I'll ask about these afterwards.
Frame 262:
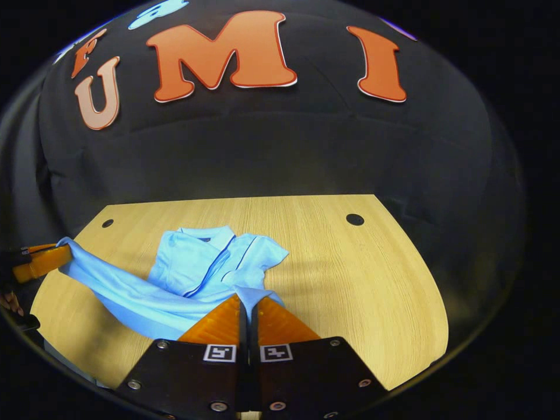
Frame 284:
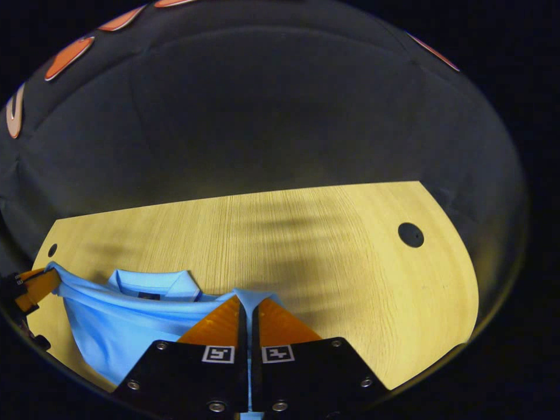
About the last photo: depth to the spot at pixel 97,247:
22.2 cm.
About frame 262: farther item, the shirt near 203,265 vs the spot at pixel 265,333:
The shirt near 203,265.
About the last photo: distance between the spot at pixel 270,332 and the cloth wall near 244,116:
22.7 cm.
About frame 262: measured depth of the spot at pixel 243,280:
31.2 cm.
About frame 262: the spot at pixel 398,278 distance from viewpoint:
31.4 cm.
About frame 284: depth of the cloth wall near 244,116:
18.8 cm.
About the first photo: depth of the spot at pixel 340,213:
51.2 cm.
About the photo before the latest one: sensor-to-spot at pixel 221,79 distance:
30.6 cm.
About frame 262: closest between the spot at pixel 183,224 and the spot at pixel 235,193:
The spot at pixel 183,224.
